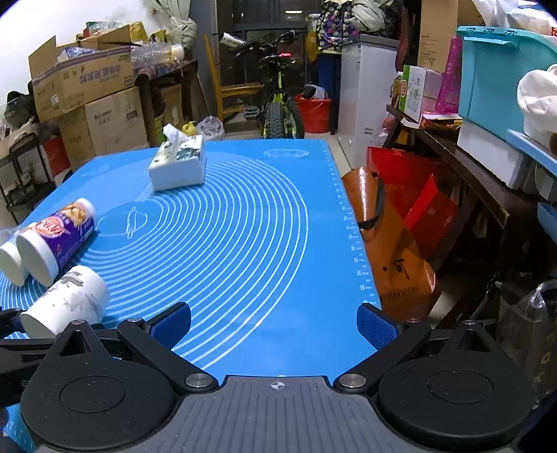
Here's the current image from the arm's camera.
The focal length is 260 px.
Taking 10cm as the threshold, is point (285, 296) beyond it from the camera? yes
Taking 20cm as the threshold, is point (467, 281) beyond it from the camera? yes
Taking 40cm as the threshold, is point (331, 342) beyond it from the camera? no
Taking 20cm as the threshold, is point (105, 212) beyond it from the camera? yes
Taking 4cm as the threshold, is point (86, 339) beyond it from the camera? yes
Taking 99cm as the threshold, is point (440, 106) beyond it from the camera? no
